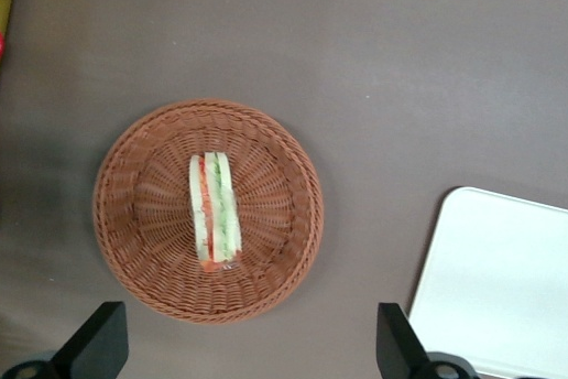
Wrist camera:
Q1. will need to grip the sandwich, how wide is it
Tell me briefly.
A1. That'd be about 0.050 m.

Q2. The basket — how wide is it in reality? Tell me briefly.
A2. It's about 0.297 m across.

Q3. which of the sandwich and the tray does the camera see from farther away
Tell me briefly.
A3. The tray is farther.

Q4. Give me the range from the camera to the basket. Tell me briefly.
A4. It's roughly 0.581 m from the lens.

